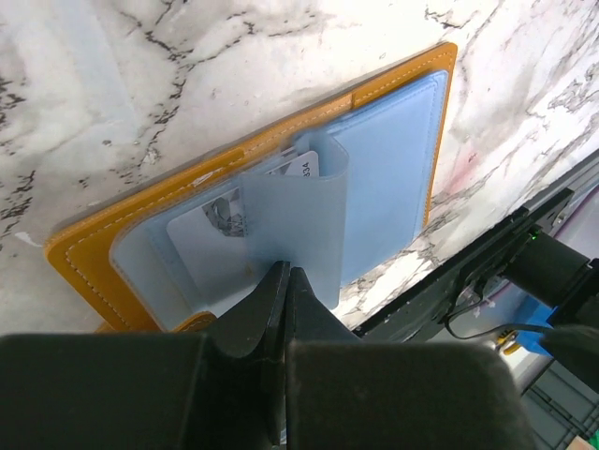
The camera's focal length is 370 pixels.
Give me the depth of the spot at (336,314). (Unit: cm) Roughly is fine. 23 cm
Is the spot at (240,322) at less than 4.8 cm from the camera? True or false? False
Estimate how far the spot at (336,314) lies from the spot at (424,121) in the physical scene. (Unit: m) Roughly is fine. 0.13 m
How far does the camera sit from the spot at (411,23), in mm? 127 mm
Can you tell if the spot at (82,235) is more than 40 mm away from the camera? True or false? True
